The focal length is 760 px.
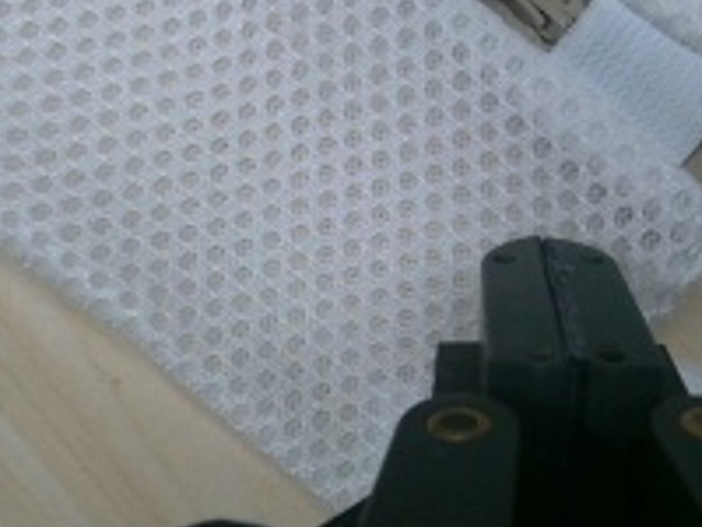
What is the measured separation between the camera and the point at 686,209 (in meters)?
0.10

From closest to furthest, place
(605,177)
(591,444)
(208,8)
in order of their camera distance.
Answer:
(591,444)
(605,177)
(208,8)

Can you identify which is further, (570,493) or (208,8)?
(208,8)

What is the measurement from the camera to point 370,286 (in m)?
0.11

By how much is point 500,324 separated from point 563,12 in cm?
5.9

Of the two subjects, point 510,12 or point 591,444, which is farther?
point 510,12

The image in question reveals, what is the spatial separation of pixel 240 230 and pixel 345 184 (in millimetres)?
19

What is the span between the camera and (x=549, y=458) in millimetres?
67

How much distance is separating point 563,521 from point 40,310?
0.09 metres

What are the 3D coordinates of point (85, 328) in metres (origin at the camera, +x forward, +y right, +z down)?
(0.127, -0.040, 0.010)

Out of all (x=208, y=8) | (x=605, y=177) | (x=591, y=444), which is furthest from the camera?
(x=208, y=8)

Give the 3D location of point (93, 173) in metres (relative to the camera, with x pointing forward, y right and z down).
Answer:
(0.125, -0.039, -0.014)

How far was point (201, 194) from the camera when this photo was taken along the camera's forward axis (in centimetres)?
12.2

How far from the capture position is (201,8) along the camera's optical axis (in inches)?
4.82

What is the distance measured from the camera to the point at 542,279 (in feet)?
0.27

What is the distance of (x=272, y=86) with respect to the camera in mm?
120

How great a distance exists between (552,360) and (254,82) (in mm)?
73

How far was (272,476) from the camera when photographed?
4.66 inches

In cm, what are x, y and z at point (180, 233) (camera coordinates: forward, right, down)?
(12.2, -2.5, -0.5)

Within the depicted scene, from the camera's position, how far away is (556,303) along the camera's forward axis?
77mm

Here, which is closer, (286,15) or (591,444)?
(591,444)

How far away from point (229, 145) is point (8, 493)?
6.4cm
